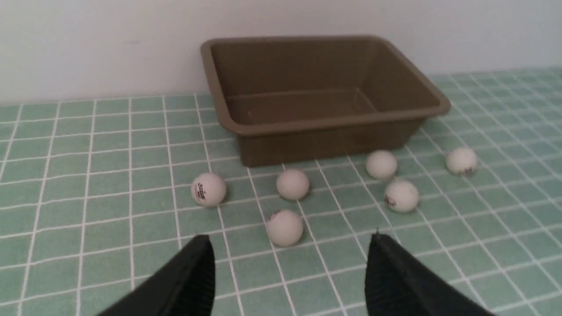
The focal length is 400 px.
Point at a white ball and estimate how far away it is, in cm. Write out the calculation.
Pixel: (207, 185)
Edge pixels: (191, 189), (226, 189)
Size in the image = 226 − 191 = 35 px
True size ≈ 3.9 cm
Distance = focal length × true size ÷ size in the image = 400 × 3.9 ÷ 35 = 44.6 cm
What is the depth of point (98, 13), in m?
0.518
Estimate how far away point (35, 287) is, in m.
0.373
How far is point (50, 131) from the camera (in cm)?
52.9
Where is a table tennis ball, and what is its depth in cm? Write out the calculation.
Pixel: (283, 227)
Edge pixels: (271, 215), (297, 241)
Size in the image = √((297 − 271)² + (241 − 215)²) = 37 px
True size ≈ 3.8 cm
Distance = focal length × true size ÷ size in the image = 400 × 3.8 ÷ 37 = 41.1 cm
